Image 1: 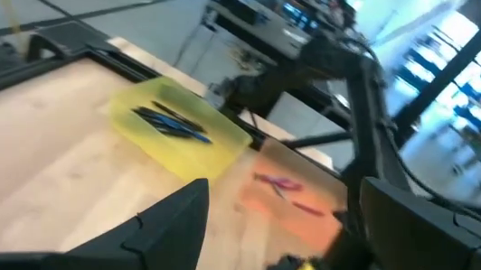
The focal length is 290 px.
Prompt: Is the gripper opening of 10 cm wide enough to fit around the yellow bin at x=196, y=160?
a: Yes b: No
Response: b

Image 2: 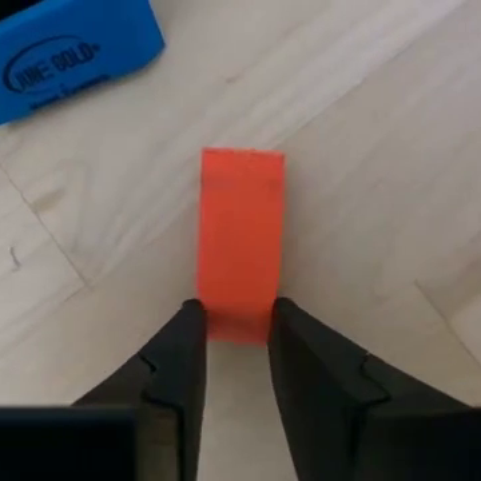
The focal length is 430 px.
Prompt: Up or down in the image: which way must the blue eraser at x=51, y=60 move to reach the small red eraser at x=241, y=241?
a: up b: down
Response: b

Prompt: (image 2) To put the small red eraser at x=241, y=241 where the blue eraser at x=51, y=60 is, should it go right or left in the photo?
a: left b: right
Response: a

